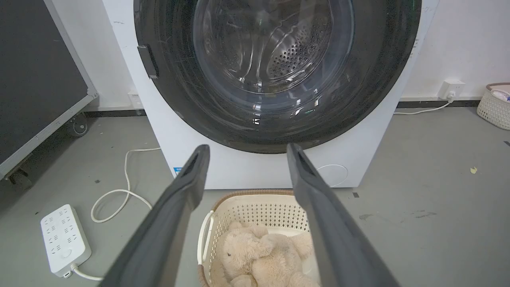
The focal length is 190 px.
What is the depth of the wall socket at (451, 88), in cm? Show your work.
Real size: about 10.8 cm
Edges: (446, 99), (456, 79)
Size in pixels = sqrt((456 - 446)^2 + (99 - 79)^2) = 22 px
Depth = focal length * real size / size in pixels = 190 * 10.8 / 22 = 93.3 cm
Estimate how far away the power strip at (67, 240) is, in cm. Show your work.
Real size: about 11.4 cm
Edges: (45, 249), (84, 234)
Size in pixels = sqrt((84 - 45)^2 + (249 - 234)^2) = 42 px
Depth = focal length * real size / size in pixels = 190 * 11.4 / 42 = 51.6 cm
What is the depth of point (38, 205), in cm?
68.3
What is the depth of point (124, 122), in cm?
109.5
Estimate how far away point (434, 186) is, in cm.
65.7
